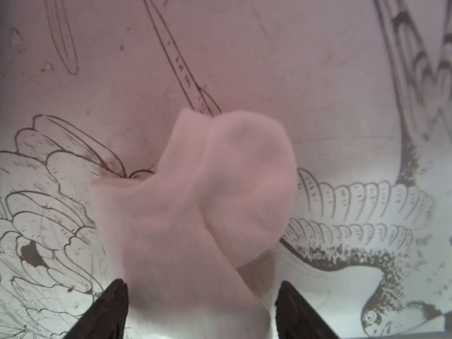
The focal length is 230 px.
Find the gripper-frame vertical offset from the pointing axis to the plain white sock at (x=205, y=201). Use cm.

up by 4.1

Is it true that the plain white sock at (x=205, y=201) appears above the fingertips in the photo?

yes

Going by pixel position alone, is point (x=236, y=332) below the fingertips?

yes

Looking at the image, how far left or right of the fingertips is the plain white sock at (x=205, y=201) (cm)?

right by 0.1

